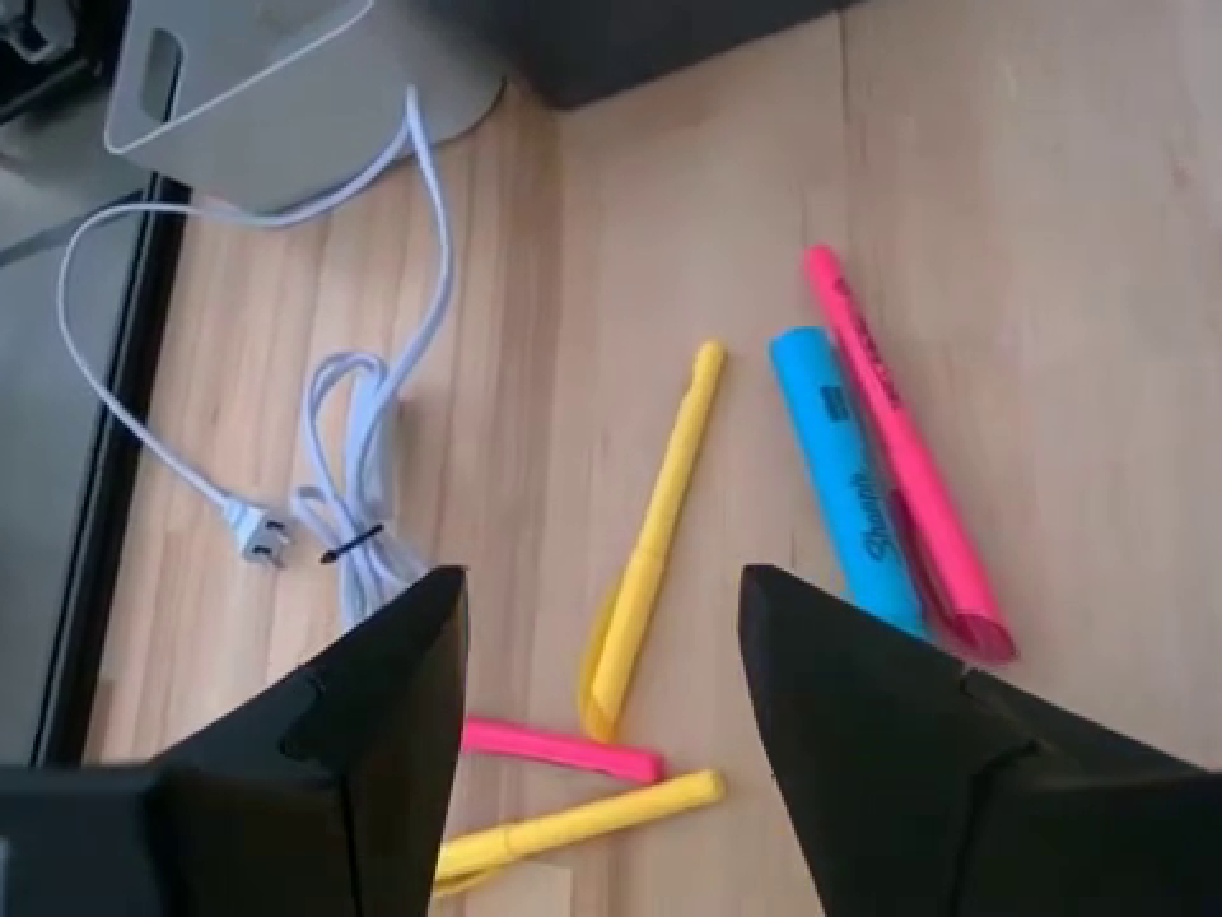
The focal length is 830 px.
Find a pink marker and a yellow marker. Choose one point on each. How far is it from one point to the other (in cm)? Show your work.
Pink marker: at (945, 551), depth ~ 22.0 cm
Yellow marker: at (627, 610), depth ~ 26.9 cm
Offset in the image plane ~ 8.3 cm
Depth offset = 26.9 - 22.0 = 4.9 cm
Distance = sqrt(offset in the image plane**2 + depth offset**2) = sqrt(8.3**2 + 4.9**2) = 9.6 cm
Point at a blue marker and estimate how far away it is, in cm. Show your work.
Pixel: (803, 357)
Opposite edges: (819, 496), (877, 477)
Size in pixels = sqrt((877 - 819)**2 + (496 - 477)**2) = 61 px
True size ~ 1.7 cm
Distance = focal length * true size / size in pixels = 830 * 1.7 / 61 = 23.1 cm
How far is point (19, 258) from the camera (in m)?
2.68
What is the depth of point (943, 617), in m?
0.22
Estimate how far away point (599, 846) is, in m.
0.26
